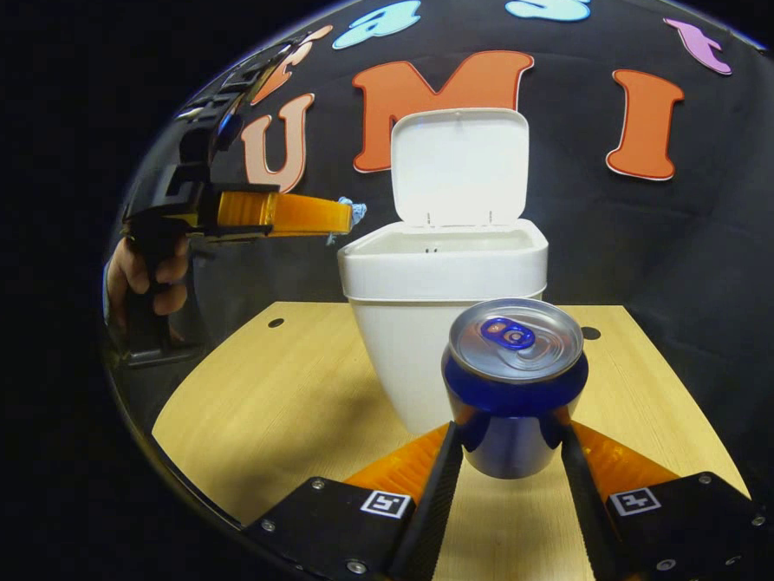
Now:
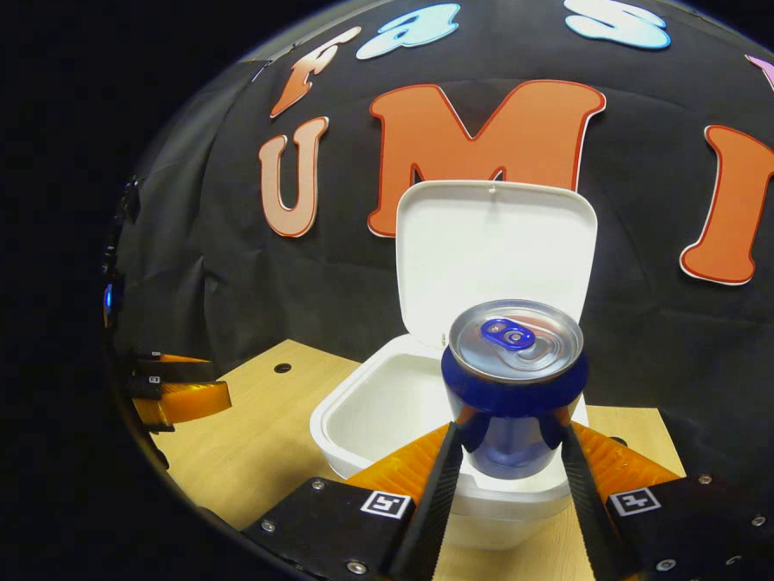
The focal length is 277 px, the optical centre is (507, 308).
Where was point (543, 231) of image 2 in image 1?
[492, 136]
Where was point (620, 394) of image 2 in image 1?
[580, 288]
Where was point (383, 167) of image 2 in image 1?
[366, 121]
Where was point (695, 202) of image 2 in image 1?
[612, 120]
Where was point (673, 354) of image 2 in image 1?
[621, 245]
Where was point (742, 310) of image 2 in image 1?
[674, 203]
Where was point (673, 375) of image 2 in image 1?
[627, 266]
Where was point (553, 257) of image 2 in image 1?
[500, 152]
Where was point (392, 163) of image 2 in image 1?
[373, 117]
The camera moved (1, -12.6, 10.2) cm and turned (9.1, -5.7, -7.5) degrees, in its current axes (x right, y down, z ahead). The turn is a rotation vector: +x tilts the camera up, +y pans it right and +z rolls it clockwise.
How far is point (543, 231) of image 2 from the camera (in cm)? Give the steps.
Same point in image 1: (492, 136)
Lens distortion: too large to triangulate
Estimated depth ≈ 23.2 cm
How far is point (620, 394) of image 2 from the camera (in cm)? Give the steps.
Same point in image 1: (580, 288)
Lens distortion: too large to triangulate
Estimated depth ≈ 51.6 cm
